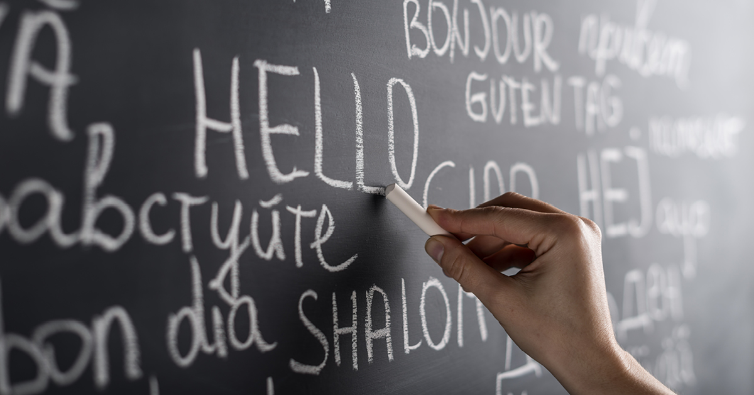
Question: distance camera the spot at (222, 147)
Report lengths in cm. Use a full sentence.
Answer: The distance between the lens and the spot at (222, 147) is 26.9 cm.

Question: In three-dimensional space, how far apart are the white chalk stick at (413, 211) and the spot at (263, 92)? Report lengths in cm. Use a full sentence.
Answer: The Euclidean distance from the white chalk stick at (413, 211) to the spot at (263, 92) measures 10.4 cm.

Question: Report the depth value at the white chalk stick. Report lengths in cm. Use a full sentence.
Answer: In camera coordinates, the white chalk stick has a depth of 30.4 cm.

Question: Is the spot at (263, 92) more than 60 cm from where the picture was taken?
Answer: no

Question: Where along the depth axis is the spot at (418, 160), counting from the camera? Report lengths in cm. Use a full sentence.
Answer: The scene depth at the spot at (418, 160) is 33.6 cm.

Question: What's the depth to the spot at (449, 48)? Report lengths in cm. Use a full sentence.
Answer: In camera coordinates, the spot at (449, 48) has a depth of 35.1 cm.

